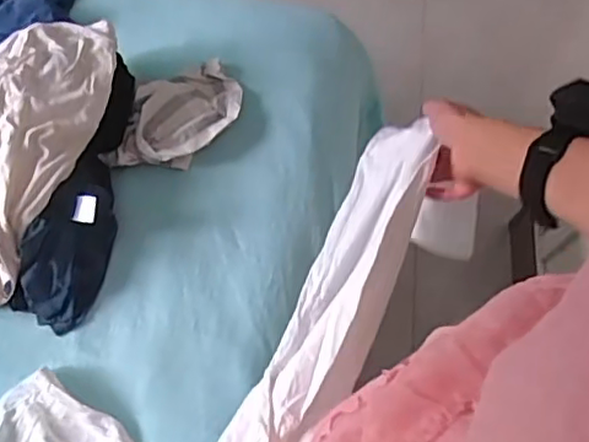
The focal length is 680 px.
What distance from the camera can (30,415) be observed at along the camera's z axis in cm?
69.2

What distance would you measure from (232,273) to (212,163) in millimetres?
147

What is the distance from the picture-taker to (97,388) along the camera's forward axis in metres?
0.73

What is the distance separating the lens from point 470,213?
71.8 cm

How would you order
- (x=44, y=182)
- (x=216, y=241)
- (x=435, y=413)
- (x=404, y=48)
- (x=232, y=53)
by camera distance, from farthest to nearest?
(x=404, y=48) → (x=232, y=53) → (x=216, y=241) → (x=44, y=182) → (x=435, y=413)

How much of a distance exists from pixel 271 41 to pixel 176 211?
288mm

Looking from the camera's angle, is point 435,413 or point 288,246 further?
point 288,246

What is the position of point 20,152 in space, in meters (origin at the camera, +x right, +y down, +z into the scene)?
(-0.306, -0.076, 0.728)

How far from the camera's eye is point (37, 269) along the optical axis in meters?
0.73

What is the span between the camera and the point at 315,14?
0.99 m

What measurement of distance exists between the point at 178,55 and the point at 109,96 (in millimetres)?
159

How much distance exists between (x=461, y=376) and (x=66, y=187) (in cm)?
55.6

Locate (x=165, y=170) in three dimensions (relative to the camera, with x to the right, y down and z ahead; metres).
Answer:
(-0.165, -0.064, 0.849)

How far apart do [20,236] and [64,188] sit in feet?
0.25

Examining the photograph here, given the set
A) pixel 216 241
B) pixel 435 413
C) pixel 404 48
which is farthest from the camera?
pixel 404 48

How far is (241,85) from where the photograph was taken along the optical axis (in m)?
0.93

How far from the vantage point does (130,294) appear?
2.567 feet

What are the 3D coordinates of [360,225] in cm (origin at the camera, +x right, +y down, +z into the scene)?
(6.2, 0.4, 69.0)

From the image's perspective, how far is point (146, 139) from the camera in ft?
2.76

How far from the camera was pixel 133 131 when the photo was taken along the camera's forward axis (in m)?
0.84

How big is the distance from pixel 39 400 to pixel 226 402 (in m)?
0.20

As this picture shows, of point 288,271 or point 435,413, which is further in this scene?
point 288,271

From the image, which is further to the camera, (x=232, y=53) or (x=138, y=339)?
(x=232, y=53)
